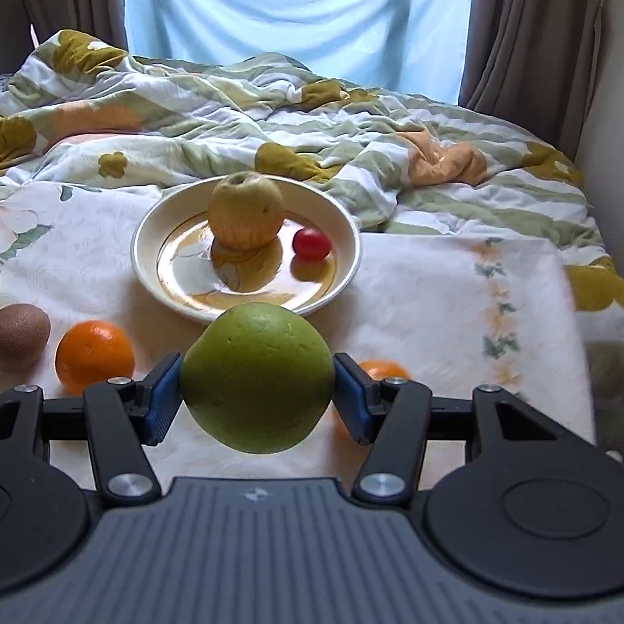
Q: Does the big round green fruit at (256, 382) have a width below 8.1 cm? Return JSON.
A: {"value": true}
Q: quick one: in the image, would the small red tomato at (310, 244) go down or up to get to the big round green fruit at (256, 382)? Return JSON.
A: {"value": "down"}
Q: Does moving the big round green fruit at (256, 382) to where the small red tomato at (310, 244) is mean moving it farther from the camera or closer to the camera? Return JSON.
A: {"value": "farther"}
